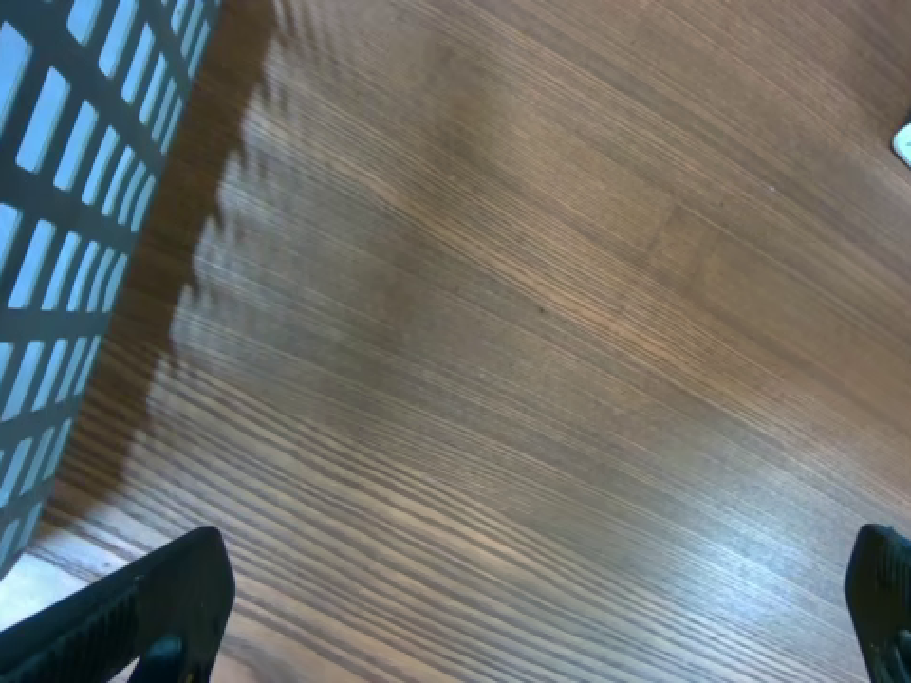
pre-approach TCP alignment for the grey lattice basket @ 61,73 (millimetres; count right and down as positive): (-123, -66)
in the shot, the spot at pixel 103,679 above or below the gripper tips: below
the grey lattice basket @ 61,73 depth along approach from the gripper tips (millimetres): 100
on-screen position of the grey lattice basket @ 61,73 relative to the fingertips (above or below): above
